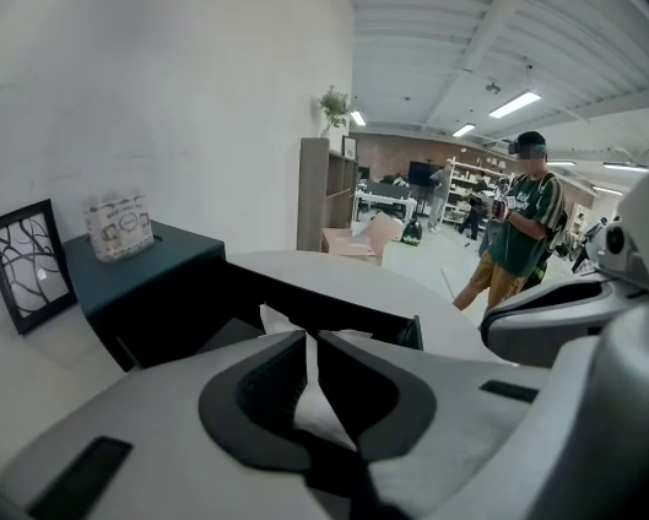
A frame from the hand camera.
box position in the image - (331, 303)
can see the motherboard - no
the spot at pixel (418, 313) distance to camera - 9 inches
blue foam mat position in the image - blue foam mat not visible
